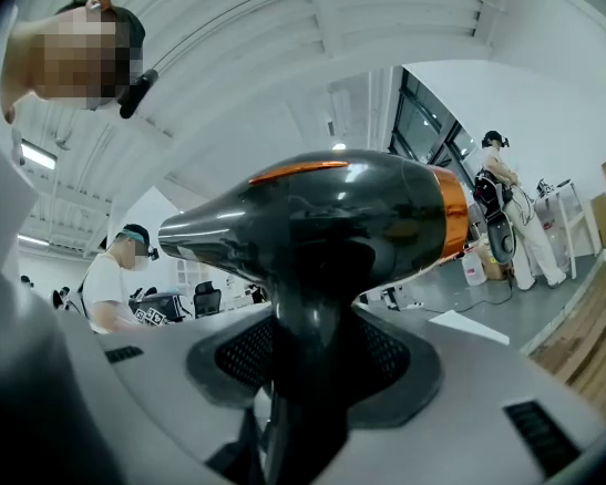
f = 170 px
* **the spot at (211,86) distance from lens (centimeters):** 97.9
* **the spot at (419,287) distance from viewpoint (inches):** 110.4
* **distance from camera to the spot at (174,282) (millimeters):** 3050
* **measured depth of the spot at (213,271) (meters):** 4.437
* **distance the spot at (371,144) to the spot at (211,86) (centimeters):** 594.3
